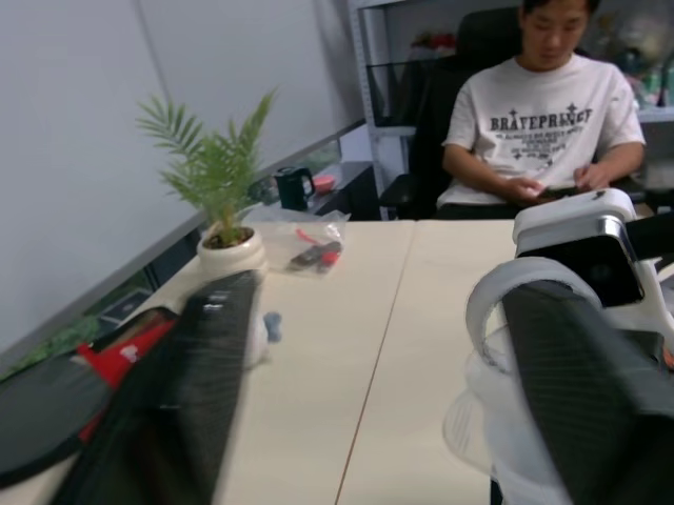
the white printed T-shirt at pixel <547, 115>/the spot at pixel <620, 339> closer to camera:
the spot at pixel <620, 339>
camera depth of the spot at pixel <345, 407>:
0.407 meters
lens-to-spot at pixel <91, 269> distance:
0.775 meters
the spot at pixel <491, 128> distance from viewpoint:
1.186 meters
depth order the spot at pixel <304, 225> vs the spot at pixel <522, 89> - farther:
the spot at pixel <522, 89>
the spot at pixel <304, 225> / the white printed T-shirt at pixel <547, 115> distance:
0.824 meters
